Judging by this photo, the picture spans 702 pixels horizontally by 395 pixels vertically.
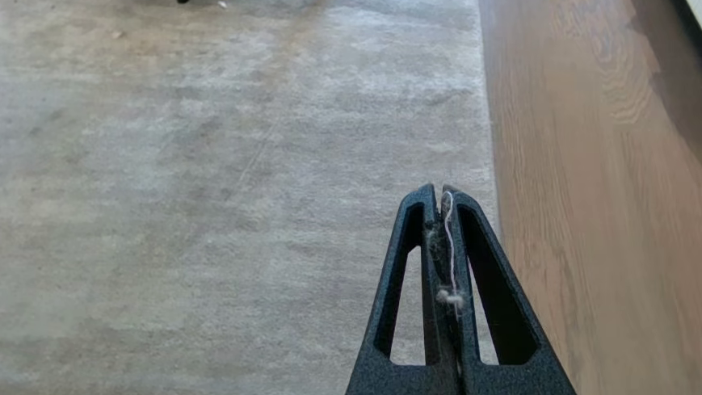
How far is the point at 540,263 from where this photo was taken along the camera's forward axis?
88.2 centimetres

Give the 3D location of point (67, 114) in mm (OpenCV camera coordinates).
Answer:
(-570, -166, 1124)

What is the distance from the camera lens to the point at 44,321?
2.729 feet

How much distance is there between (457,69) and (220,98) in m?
0.53

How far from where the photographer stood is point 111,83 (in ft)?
3.88

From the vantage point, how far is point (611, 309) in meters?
0.82

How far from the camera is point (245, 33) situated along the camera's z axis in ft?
4.28

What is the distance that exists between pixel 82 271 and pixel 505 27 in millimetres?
1089

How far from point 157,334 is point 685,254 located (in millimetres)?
899

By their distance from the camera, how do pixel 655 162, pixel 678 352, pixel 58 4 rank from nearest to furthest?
pixel 678 352 < pixel 655 162 < pixel 58 4

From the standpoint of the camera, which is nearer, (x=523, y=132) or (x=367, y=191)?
(x=367, y=191)

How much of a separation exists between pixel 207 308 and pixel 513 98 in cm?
77.5

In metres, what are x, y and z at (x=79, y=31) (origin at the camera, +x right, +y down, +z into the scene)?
(-0.627, -0.382, 1.303)

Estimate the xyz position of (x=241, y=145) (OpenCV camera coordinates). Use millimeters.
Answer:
(-211, -99, 1061)

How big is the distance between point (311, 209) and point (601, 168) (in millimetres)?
581

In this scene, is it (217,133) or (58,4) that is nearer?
(217,133)

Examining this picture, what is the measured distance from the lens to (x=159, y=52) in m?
1.25

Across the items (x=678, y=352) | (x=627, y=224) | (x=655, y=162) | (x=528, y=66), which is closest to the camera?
(x=678, y=352)

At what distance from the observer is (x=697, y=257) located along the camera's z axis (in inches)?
34.82

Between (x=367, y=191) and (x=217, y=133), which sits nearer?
(x=367, y=191)

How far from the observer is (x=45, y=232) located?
3.068 ft

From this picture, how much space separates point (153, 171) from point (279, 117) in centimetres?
26.7

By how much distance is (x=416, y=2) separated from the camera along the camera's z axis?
1.40m
